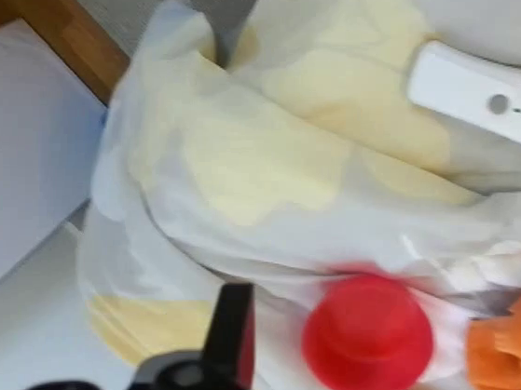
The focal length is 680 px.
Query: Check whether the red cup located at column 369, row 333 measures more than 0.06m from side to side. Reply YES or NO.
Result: YES
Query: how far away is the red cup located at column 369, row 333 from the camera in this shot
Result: roughly 25.3in
